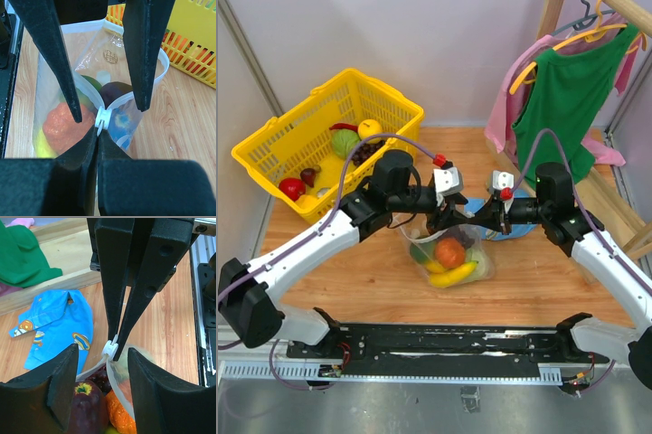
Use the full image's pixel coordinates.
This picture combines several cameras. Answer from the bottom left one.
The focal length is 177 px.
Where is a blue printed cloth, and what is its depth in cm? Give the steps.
Position in the image: (53, 326)
Edge pixels: (15, 326), (93, 333)
Size in pixels = sqrt((93 - 15)**2 + (333 - 326)**2) = 78 px
Real size ~ 18.6 cm
Distance from the camera = focal length * real size / size in pixels = 177 * 18.6 / 78 = 42.2 cm
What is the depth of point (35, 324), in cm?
42.4
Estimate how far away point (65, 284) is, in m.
0.46
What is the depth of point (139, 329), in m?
0.43
